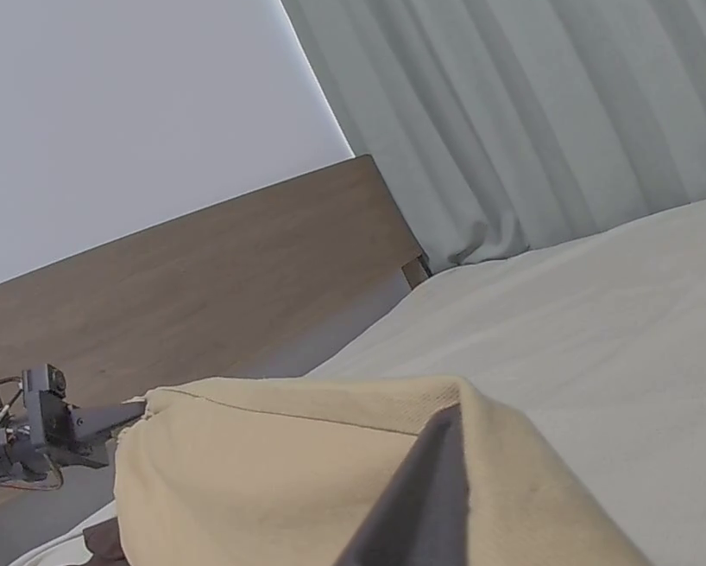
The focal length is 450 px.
<question>Is point 432,255 located more distant from the camera compared to point 499,288? Yes or no?</question>
<answer>Yes</answer>
<question>Point 659,549 and point 309,90: which one is nearer to the camera?</question>
<answer>Point 659,549, I think.</answer>
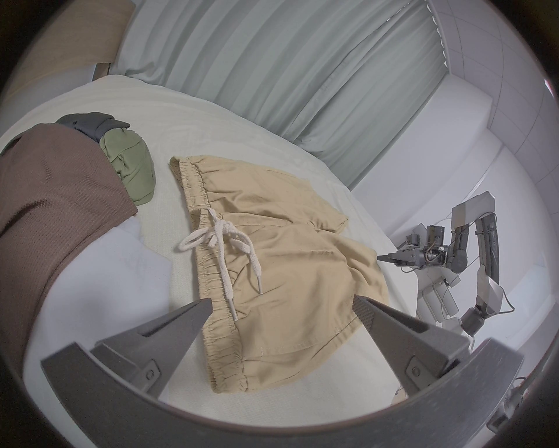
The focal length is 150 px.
<question>Is point 175,279 located more distant from the camera compared to point 325,346? Yes or no?</question>
<answer>No</answer>
<question>Point 396,226 and point 326,290: which one is nearer to the camera?</question>
<answer>Point 326,290, I think.</answer>
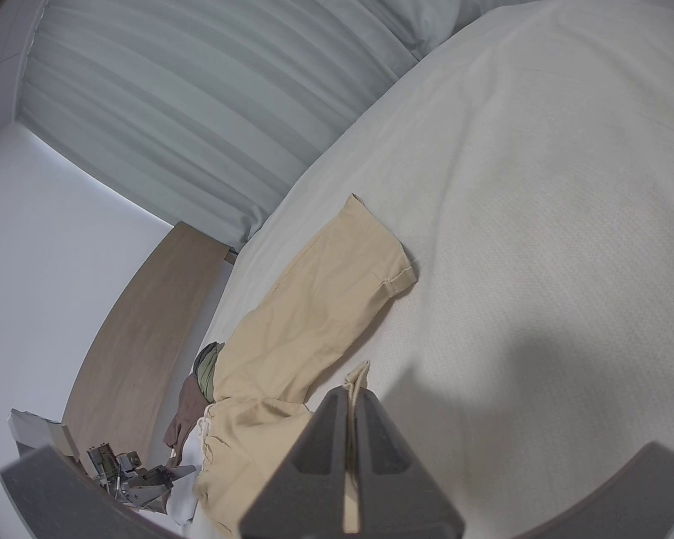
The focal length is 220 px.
<question>Is point 503,433 located more distant from the camera compared to point 179,326? Yes or no?</question>
<answer>No</answer>
<question>Point 442,255 and point 294,211: which one is nearer to the camera?</question>
<answer>Point 442,255, I think.</answer>
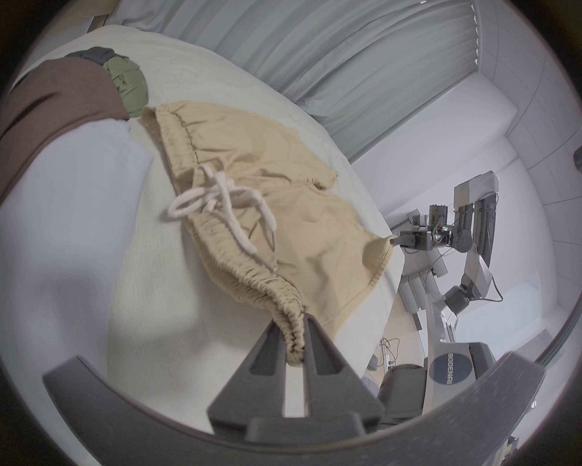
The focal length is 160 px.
<question>Is point 398,304 located more distant from the camera compared to point 364,363? Yes or no?</question>
<answer>Yes</answer>
<question>Point 237,116 and point 376,171: which one is nearer to the camera?</question>
<answer>Point 237,116, I think.</answer>
